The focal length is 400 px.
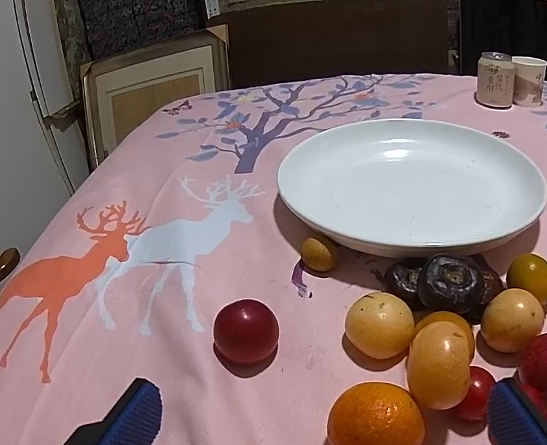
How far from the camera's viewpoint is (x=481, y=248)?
10.31 inches

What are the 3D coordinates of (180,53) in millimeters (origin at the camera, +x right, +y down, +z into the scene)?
(-371, -656, 1428)

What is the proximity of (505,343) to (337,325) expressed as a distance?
11.2 centimetres

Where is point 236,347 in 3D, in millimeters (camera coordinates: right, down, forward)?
(-23, 74, 231)

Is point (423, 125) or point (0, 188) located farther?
point (0, 188)

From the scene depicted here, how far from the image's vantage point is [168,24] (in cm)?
150.1

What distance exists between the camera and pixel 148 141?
0.618m

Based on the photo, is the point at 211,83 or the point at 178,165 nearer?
the point at 178,165

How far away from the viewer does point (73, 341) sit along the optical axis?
0.901ft

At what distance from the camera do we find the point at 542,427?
0.066 meters

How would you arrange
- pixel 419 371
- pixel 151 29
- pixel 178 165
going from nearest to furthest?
pixel 419 371, pixel 178 165, pixel 151 29

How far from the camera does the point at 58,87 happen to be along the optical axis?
1.454 meters

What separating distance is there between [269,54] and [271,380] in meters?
1.407

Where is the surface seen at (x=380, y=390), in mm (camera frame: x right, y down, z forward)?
(48, 77, 167)

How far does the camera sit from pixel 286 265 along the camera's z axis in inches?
12.52

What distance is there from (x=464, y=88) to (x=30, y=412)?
0.797m

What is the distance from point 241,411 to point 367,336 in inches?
3.39

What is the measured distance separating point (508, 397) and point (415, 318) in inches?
6.54

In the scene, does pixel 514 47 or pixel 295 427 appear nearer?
pixel 295 427

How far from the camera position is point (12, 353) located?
26.2cm

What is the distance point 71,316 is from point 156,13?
1.560 meters

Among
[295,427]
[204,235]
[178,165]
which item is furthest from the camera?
[178,165]

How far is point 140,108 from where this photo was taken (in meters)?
1.517
